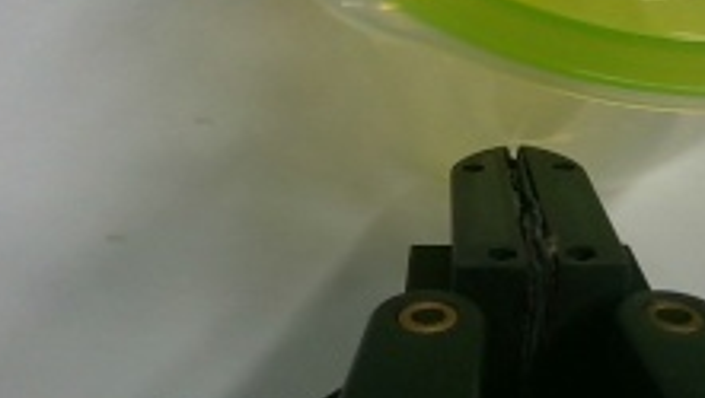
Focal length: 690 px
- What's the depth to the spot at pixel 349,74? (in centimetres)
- Approximately 13.8 cm
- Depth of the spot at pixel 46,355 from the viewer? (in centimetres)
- Approximately 11.9 cm
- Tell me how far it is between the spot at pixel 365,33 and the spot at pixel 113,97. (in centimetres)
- Approximately 5.1 cm
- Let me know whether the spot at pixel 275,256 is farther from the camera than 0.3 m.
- No
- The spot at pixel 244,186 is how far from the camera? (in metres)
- Approximately 0.133 m
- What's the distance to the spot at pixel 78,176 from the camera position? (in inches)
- Approximately 5.2 in
